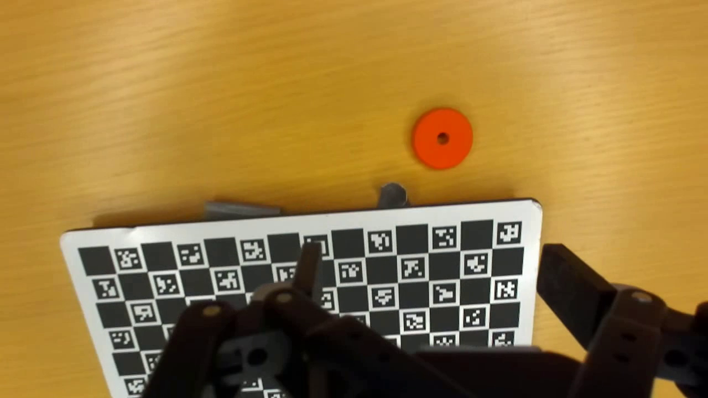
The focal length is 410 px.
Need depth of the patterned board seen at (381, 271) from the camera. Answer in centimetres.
26.1 cm.
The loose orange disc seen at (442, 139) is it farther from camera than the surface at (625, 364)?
Yes.
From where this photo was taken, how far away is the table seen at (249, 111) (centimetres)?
25.3 cm.
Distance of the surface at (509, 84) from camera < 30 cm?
Yes.
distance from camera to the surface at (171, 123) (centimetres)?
25.5 cm.
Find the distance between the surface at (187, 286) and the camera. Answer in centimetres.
26.4 cm.
